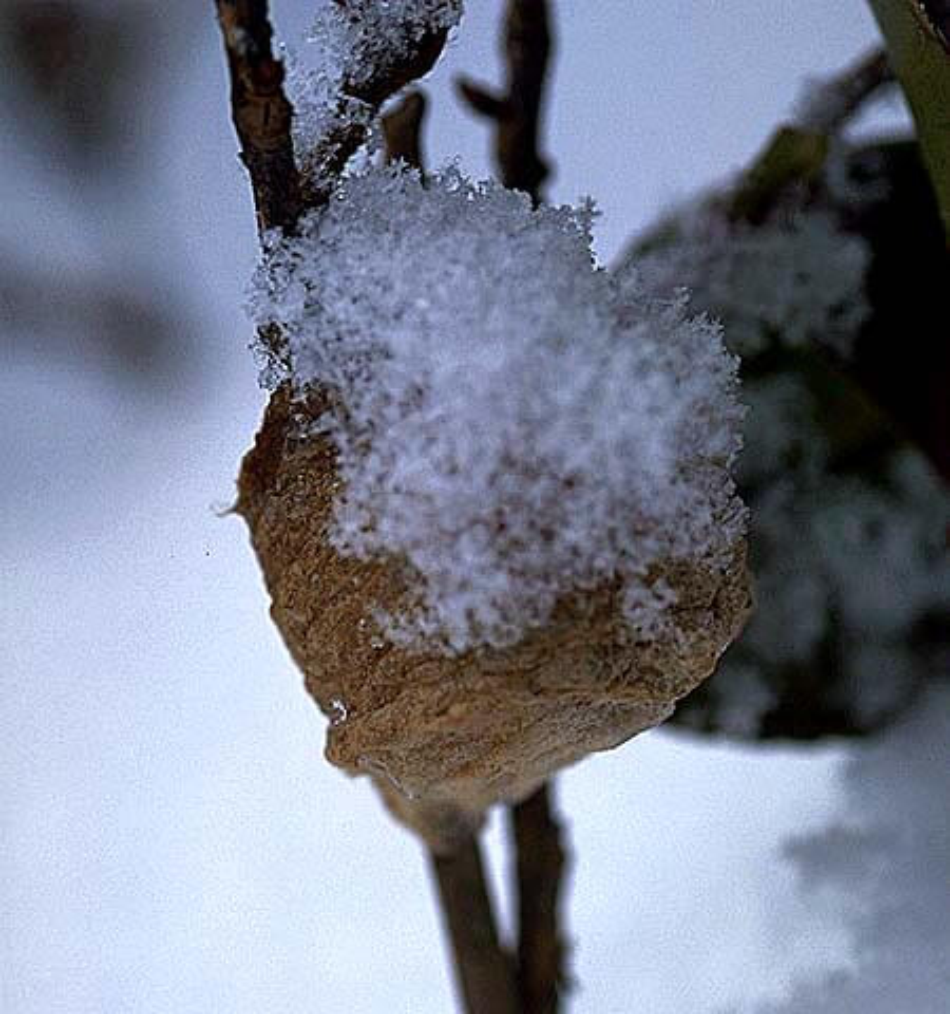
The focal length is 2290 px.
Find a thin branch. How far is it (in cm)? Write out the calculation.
Pixel: (370, 102)
Opposite edges: (305, 195), (442, 28)
Size in the image = √((442 − 305)² + (195 − 28)²) = 216 px
True size ≈ 1.1 cm
Distance from the camera = focal length × true size / size in the image = 2290 × 1.1 / 216 = 11.7 cm
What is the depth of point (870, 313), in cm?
15.6
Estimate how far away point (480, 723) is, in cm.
10.8
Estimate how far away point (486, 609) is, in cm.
10.4
